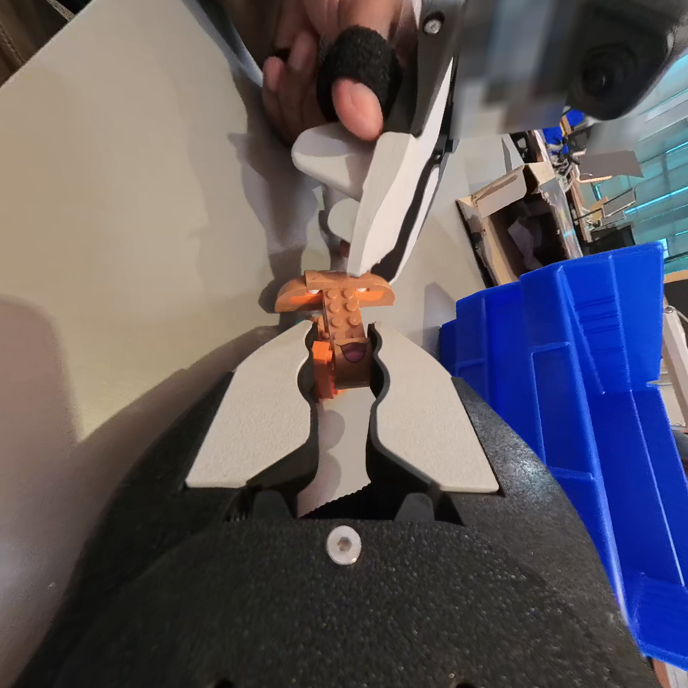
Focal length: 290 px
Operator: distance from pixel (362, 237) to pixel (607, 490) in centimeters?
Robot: 42.7
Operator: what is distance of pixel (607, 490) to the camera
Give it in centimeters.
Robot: 33.6
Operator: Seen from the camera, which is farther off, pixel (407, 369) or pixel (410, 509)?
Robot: pixel (407, 369)
